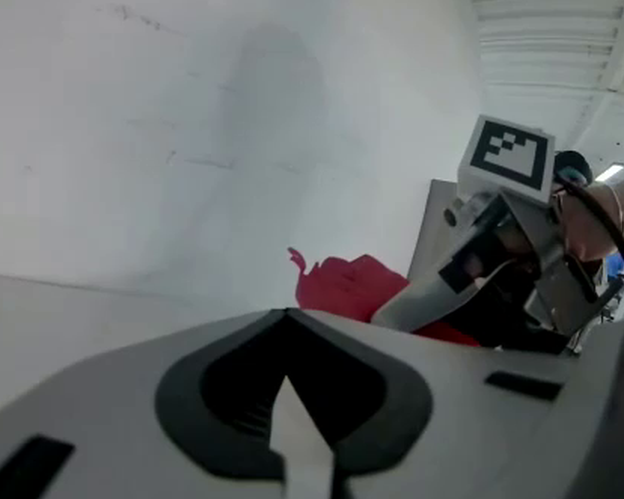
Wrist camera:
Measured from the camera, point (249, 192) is 11.9 in away.
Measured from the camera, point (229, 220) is 11.7 in away.
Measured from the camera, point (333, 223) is 17.9 in away.
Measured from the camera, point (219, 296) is 12.8 in away.
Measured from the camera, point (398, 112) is 19.8 in away.
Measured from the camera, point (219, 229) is 11.5 in away.
